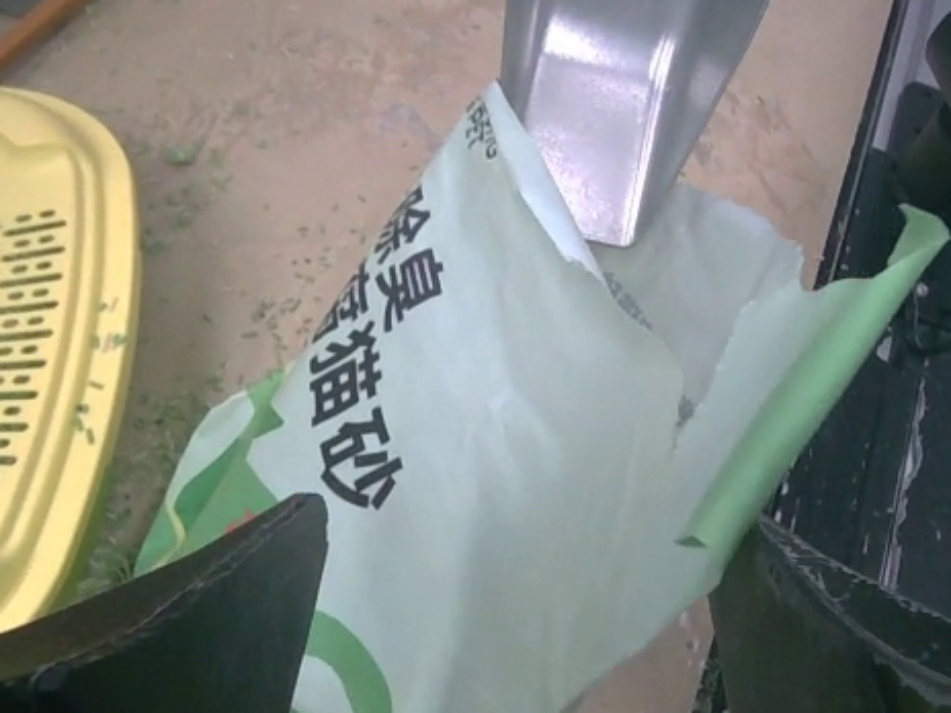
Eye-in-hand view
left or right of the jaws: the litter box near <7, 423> Left.
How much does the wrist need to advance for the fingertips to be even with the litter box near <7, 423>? 10.4 cm.
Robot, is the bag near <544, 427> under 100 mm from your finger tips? Yes.
